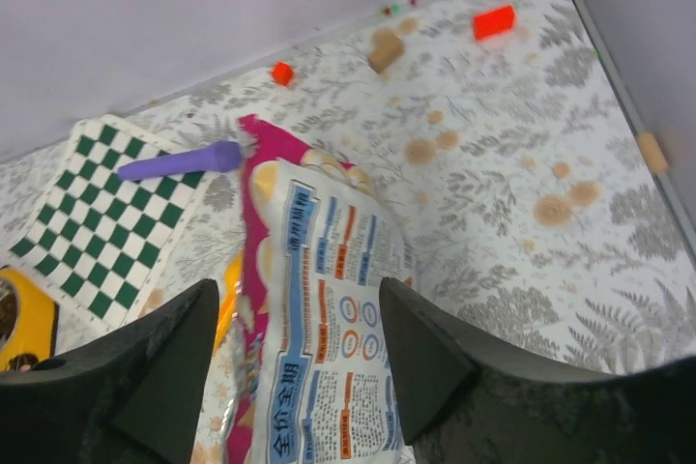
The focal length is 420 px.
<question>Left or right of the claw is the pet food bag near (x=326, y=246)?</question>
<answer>right</answer>
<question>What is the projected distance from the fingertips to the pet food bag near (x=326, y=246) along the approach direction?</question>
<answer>0.146 meters</answer>
